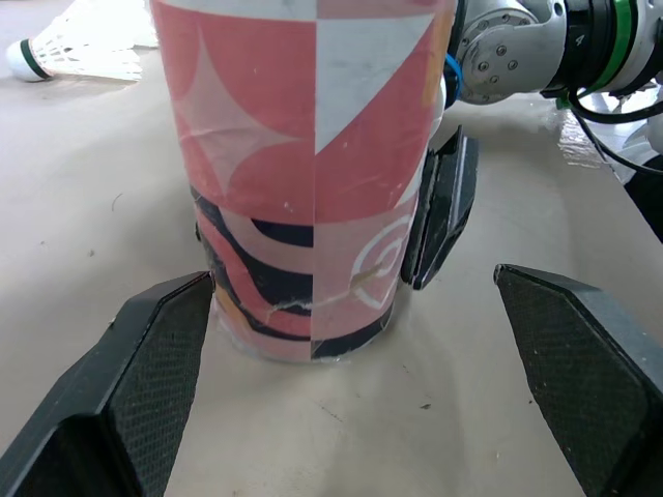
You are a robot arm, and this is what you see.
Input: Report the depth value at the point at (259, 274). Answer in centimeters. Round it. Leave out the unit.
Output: 10
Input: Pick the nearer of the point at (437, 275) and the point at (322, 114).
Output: point at (322, 114)
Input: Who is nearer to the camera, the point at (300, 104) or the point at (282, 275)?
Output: point at (300, 104)
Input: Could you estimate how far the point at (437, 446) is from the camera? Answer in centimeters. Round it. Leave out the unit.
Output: 11
